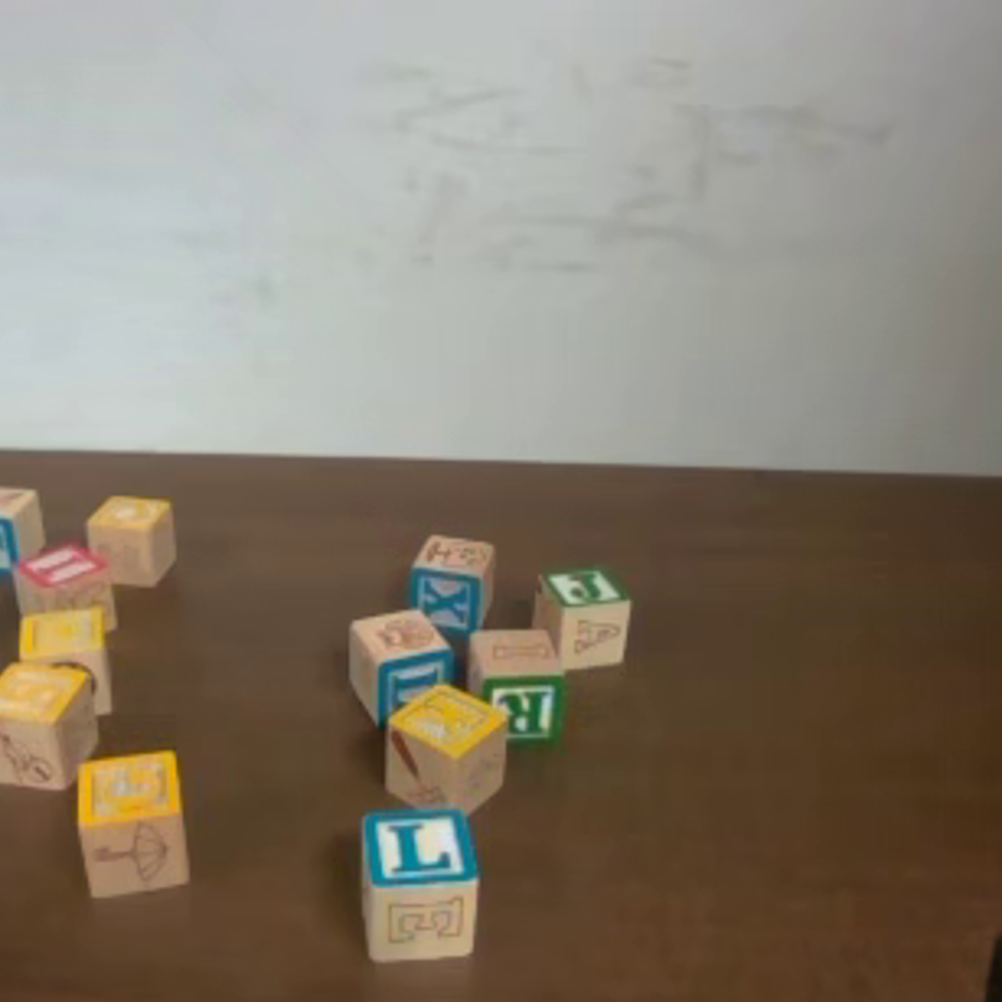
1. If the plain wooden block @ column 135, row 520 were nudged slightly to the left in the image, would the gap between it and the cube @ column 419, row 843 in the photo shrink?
No.
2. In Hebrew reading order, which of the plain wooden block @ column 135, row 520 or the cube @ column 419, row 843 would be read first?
The cube.
